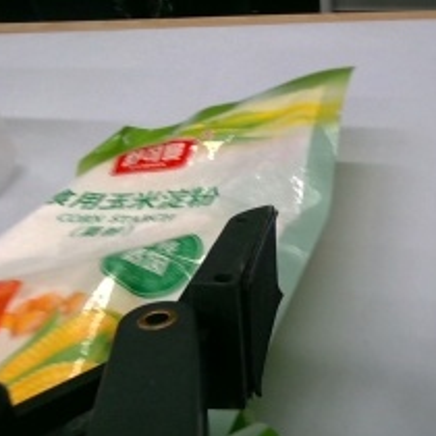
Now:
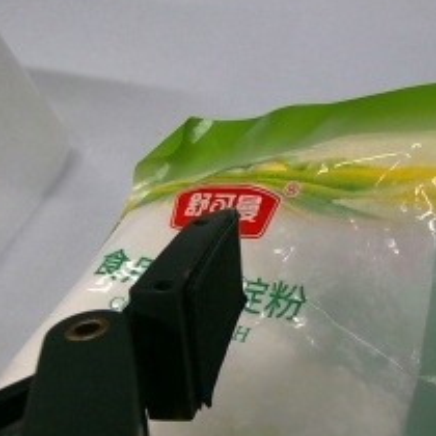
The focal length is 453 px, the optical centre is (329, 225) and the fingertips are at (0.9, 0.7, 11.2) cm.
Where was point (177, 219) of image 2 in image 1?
[117, 169]
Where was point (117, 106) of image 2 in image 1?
[60, 135]
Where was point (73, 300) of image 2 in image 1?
[26, 221]
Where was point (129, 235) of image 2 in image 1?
[79, 182]
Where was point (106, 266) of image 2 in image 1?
[56, 199]
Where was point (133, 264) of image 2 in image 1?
[79, 196]
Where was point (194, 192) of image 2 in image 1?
[130, 152]
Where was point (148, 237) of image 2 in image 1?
[94, 182]
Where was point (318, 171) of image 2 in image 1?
[226, 120]
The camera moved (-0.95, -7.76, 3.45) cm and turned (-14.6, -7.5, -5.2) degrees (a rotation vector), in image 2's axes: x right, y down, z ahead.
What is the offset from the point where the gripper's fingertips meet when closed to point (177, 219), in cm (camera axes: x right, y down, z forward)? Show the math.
Same point in image 1: (117, 169)
Lens distortion: small
With the camera's turn undone = (117, 169) rotated by (14.6, 7.5, 5.2) degrees = (185, 34)
Parallax in y = 34 − 219 = -185 px
Pixels from centre = 34 − 225 = -191 px
Depth = (focal length × move down − pixels from centre × move ahead) ÷ parallax = (453 × (-7.76) − (-191) × 3.45) ÷ (-185) = (-3515.28 − (-658.95)) ÷ (-185) = -2856.33 ÷ (-185) = 15.4 cm
Right of the camera = (x − centre x) × depth ÷ focal length = (177 − 329) × 15.4 ÷ 453 = -5.2 cm
Down from the camera = (y − centre y) × depth ÷ focal length = (219 − 225) × 15.4 ÷ 453 = -0.2 cm
Offset = (right, down, depth) − fingertips = (-5.2, -0.2, 15.4) − (0.9, 0.7, 11.2) = (-6.1, -0.9, 4.2) cm
Between the fingers? no
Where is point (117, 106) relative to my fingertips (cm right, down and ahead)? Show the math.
Same point in image 1: (60, 135)
Lens distortion: small
With the camera's turn undone = (60, 135) rotated by (14.6, 7.5, 5.2) degrees = (129, -6)
Parallax in y = -6 − 106 = -112 px
Pixels from centre = -6 − 225 = -231 px
Depth = (focal length × move down − pixels from centre × move ahead) ÷ parallax = (453 × (-7.76) − (-231) × 3.45) ÷ (-112) = (-3515.28 − (-796.95)) ÷ (-112) = -2718.33 ÷ (-112) = 24.3 cm
Right of the camera = (x − centre x) × depth ÷ focal length = (117 − 329) × 24.3 ÷ 453 = -11.4 cm
Down from the camera = (y − centre y) × depth ÷ focal length = (106 − 225) × 24.3 ÷ 453 = -6.4 cm
Offset = (right, down, depth) − fingertips = (-11.4, -6.4, 24.3) − (0.9, 0.7, 11.2) = (-12.3, -7.1, 13.1) cm
Between the fingers? no
